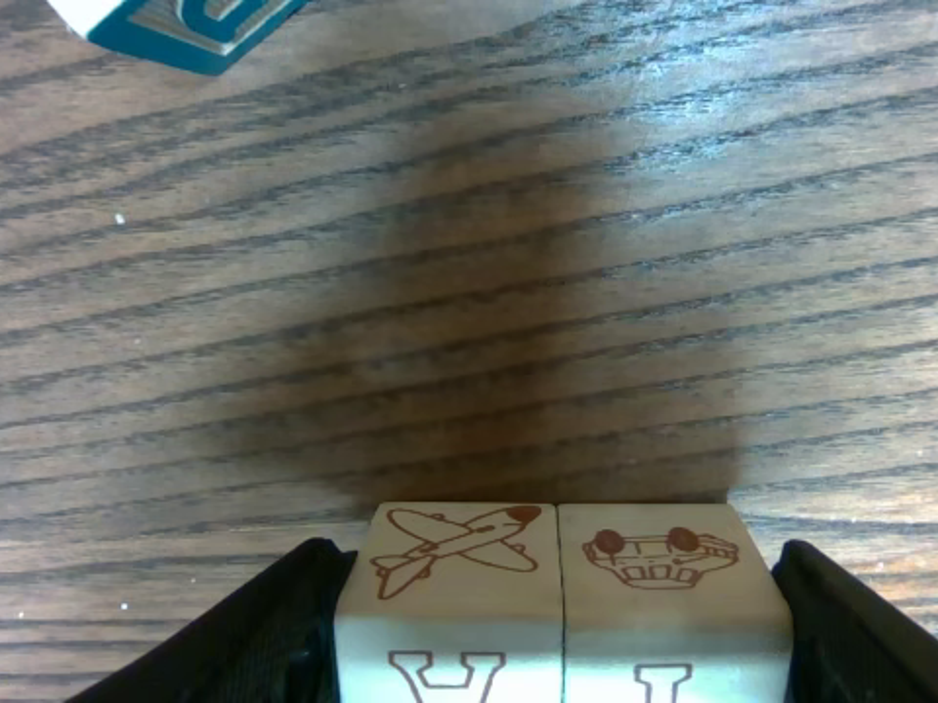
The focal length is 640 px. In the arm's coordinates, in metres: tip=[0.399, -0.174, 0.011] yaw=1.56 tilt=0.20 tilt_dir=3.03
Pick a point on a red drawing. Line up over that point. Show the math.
Red drawing: pixel (653, 563)
Spot straight below the gripper: (535, 577)
Error right in the picture: about 0.017 m
Error up in the picture: about 0.004 m
Picture right, in the arm's axes = (cos(yaw), sin(yaw)) = (cos(1.56), sin(1.56)) = (0.011, 1.000)
Picture up, in the arm's axes = (-sin(yaw), cos(yaw)) = (-1.000, 0.011)
Move = error right * picture right + error up * picture up = 0.017 * (0.011, 1.000) + 0.004 * (-1.000, 0.011) = (-0.004, 0.017) m
Goal = tip + move = (0.399, -0.174) + (-0.004, 0.017) = (0.395, -0.157) m
Distance to move = sqrt((-0.004)^2 + 0.017^2) = 0.017 m
Lined up already (within 0.02 m)? 0.017 < 0.02, so yes
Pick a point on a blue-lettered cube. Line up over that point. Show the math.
Blue-lettered cube: pixel (194, 36)
Spot straight below the gripper: (535, 577)
Error right in the picture: about -0.042 m
Error up in the picture: about 0.074 m
Picture right, in the arm's axes = (cos(yaw), sin(yaw)) = (cos(1.56), sin(1.56)) = (0.011, 1.000)
Picture up, in the arm's axes = (-sin(yaw), cos(yaw)) = (-1.000, 0.011)
Move = error right * picture right + error up * picture up = -0.042 * (0.011, 1.000) + 0.074 * (-1.000, 0.011) = (-0.074, -0.041) m
Goal = tip + move = (0.399, -0.174) + (-0.074, -0.041) = (0.325, -0.215) m
Distance to move = sqrt((-0.074)^2 + (-0.041)^2) = 0.085 m
Lined up already (within 0.02 m)? 0.085 >= 0.02, so no
